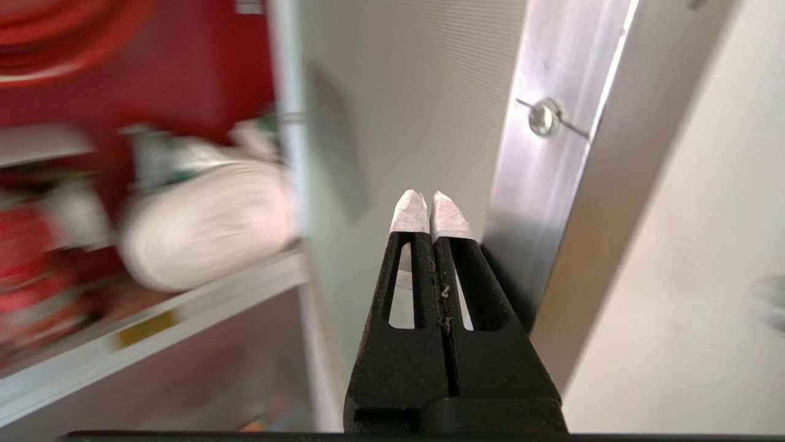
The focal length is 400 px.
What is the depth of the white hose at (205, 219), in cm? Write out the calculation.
Physical size ~ 17.9 cm
Edge pixels: (189, 180), (229, 274)
Size in the image = sqrt((229 - 189)**2 + (274 - 180)**2) = 102 px
Distance = focal length * physical size / size in the image = 400 * 17.9 / 102 = 70.2 cm
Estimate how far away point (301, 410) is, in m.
1.007
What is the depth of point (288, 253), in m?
0.762
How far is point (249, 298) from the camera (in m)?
0.728
